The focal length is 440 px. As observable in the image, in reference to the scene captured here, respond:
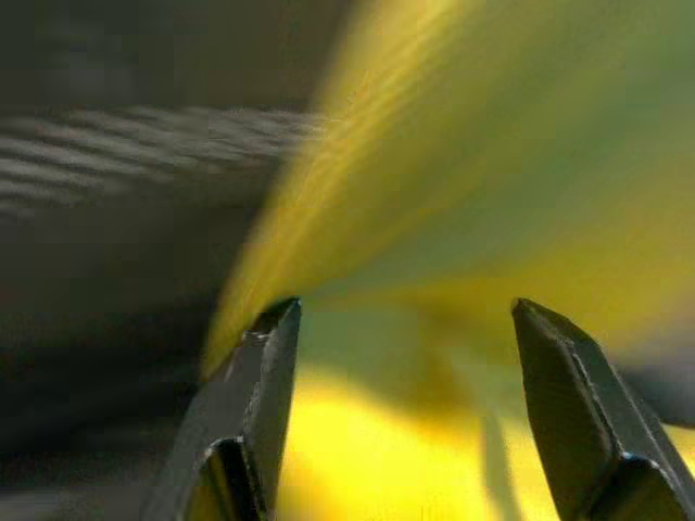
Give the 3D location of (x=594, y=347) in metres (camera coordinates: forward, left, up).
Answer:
(0.083, -0.046, -0.017)

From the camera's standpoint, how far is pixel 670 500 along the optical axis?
2.41 inches

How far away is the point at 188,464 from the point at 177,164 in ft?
0.646

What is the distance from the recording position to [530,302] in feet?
0.333

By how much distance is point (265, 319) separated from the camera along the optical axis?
8.8cm

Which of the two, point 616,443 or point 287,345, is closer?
point 616,443

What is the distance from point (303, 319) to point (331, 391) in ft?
0.085

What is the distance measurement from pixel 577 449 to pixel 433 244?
5.2 centimetres

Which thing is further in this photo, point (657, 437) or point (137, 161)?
point (137, 161)

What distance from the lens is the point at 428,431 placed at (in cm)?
11.7

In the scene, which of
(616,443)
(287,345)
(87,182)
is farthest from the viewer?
(87,182)

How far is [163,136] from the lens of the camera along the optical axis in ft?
0.735

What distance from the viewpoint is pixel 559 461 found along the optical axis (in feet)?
0.269

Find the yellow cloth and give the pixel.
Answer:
(456, 194)

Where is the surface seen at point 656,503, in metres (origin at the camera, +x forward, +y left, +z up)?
(0.063, -0.043, -0.035)

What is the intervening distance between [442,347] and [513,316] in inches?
0.95

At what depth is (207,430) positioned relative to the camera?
66 mm

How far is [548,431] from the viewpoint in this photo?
0.087m
